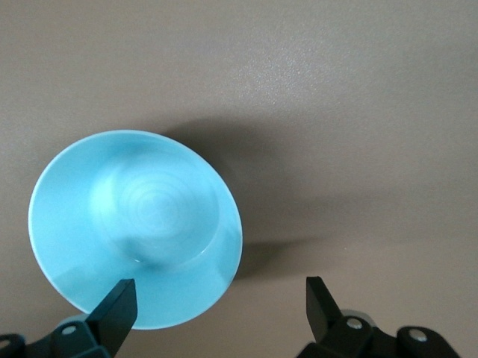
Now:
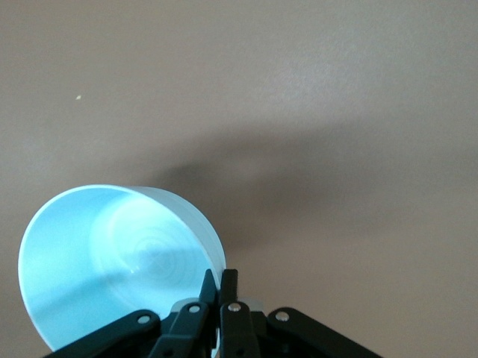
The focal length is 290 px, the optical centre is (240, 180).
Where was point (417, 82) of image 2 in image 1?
[453, 66]
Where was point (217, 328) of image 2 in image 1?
on the gripper
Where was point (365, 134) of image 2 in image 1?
[370, 142]
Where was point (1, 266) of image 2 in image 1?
out of view
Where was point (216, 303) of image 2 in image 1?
on the gripper
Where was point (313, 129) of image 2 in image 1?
[292, 129]
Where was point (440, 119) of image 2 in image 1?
out of view
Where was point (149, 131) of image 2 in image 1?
[30, 118]
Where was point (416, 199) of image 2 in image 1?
[434, 239]
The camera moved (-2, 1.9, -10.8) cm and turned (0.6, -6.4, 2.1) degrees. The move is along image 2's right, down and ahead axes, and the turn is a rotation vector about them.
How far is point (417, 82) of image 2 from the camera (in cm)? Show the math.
Match in image 1: (453, 66)
Lens distortion: small
Without the rotation = (453, 66) rotated by (-0.6, 6.4, -2.1) degrees = (502, 50)
Disparity in x = 502 - 417 = 85 px
Pixels from centre = 502 - 240 = 262 px
Depth = (focal length * move right - pixels from centre * move ahead) / disparity = (290 * (-2) - 262 * (-10.8)) / 85 = (-580 - (-2829.6)) / 85 = 2249.6 / 85 = 26.5 cm
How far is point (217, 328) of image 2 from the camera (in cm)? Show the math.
Match in image 1: it moves with the camera, so can't triangulate
Depth ~ 12.9 cm
